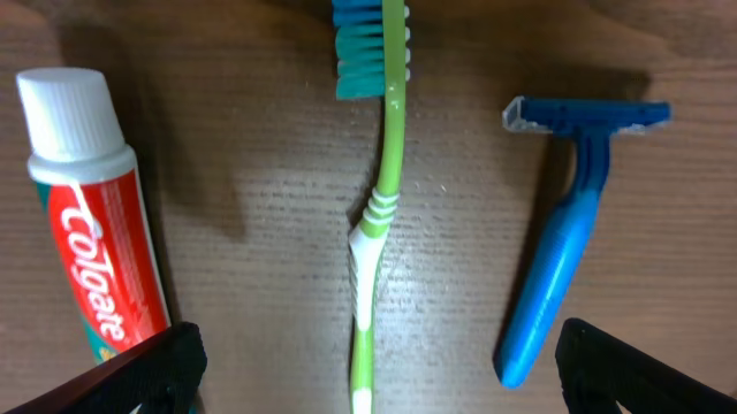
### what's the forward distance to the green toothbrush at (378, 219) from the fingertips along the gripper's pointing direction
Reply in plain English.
Looks like 2.6 centimetres.

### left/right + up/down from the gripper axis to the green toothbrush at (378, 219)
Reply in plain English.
Move 0.3 centimetres right and 2.1 centimetres up.

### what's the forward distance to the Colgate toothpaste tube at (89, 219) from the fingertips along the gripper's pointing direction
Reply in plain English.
Looks like 0.9 centimetres.

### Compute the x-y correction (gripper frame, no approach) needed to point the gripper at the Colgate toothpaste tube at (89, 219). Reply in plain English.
It's 6.8 centimetres left and 3.0 centimetres up.

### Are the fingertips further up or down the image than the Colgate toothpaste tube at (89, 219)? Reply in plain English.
In the image, the fingertips appear further down.

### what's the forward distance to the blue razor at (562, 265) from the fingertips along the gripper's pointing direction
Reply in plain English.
Looks like 2.2 centimetres.

